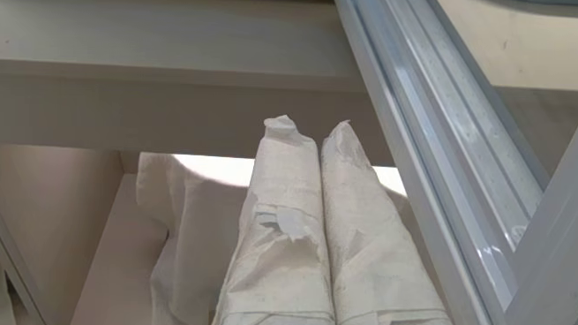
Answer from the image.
I'd like the distance from the camera to the spot at pixel x=204, y=133. I need it in centimeters. Leave out the unit.
=> 51
What's the range from the camera to the spot at pixel x=128, y=117? I need it in centimeters. Leave out the unit.
=> 50
How far does the spot at pixel x=316, y=61 lie from the point of view of this shot? I need it in centimeters. Leave out the unit.
=> 47
I'd like the distance from the camera to the spot at pixel x=364, y=30. I need it in centimeters. Leave out the unit.
=> 41
Let me know the depth of the spot at pixel x=528, y=213. I need it in centimeters. Leave out the unit.
=> 27
what depth is the spot at pixel x=82, y=3 at
I need it in centimeters. Leave out the unit.
=> 52
Depth reading at the spot at pixel x=117, y=127? I need it in centimeters. Leave out the unit.
=> 51
how far between the spot at pixel x=364, y=30 and the spot at pixel x=528, y=213
I need it in centimeters. Leave out the unit.
=> 20
